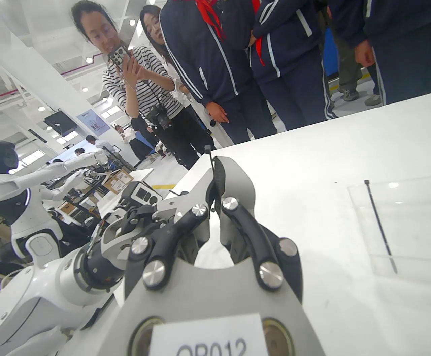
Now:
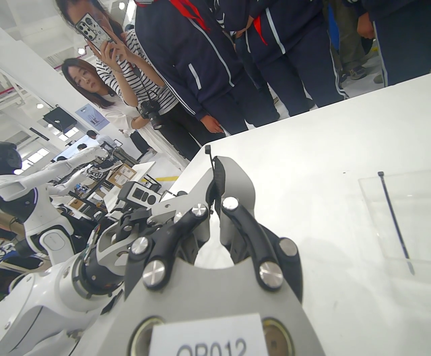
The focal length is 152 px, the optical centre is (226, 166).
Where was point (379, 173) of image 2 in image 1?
[365, 181]
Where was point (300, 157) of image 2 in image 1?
[296, 168]
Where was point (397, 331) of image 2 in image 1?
[383, 328]
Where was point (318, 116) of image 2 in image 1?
[313, 131]
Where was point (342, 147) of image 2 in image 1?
[334, 159]
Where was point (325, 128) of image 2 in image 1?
[319, 142]
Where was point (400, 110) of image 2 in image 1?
[385, 128]
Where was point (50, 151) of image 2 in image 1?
[46, 154]
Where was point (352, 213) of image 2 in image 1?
[343, 219]
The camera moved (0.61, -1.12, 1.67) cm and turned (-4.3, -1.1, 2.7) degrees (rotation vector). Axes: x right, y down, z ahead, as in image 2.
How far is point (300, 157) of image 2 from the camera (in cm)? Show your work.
In image 1: (296, 168)
Lens distortion: small
Corrected for the turn = (296, 168) rotated by (4.3, 1.1, -2.7) degrees = (300, 153)
Shift in y = 153 − 157 = -4 px, too small to triangulate
Depth ≈ 31.8 cm
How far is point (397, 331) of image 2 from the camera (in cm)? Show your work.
In image 1: (383, 328)
Lens distortion: too large to triangulate
Depth ≈ 12.4 cm
